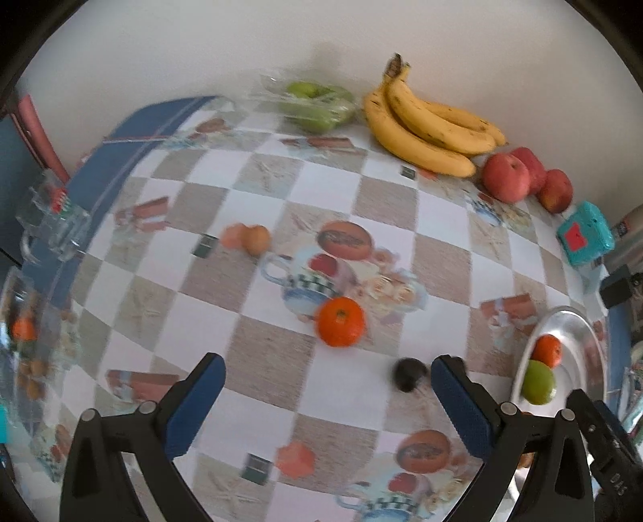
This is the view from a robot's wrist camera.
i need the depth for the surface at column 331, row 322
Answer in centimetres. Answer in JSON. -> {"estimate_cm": 17.1}
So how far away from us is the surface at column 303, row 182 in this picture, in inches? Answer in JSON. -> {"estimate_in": 10.0}
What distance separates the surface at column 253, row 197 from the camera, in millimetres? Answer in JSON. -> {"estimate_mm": 242}
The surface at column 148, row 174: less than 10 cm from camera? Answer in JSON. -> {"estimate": false}
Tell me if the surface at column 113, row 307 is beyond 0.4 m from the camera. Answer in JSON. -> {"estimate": false}
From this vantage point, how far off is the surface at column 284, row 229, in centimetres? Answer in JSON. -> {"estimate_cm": 23.1}
